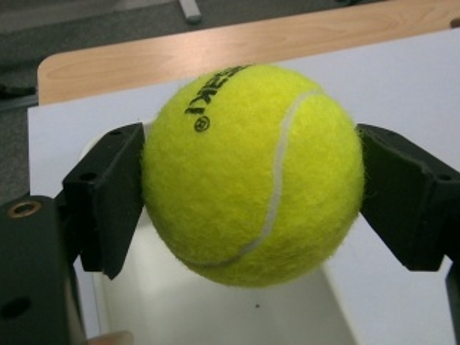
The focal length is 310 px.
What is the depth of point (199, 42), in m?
0.38
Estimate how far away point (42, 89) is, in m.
0.33
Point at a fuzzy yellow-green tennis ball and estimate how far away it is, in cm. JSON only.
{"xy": [252, 166], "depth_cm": 7.7}
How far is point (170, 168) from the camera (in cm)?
8.7
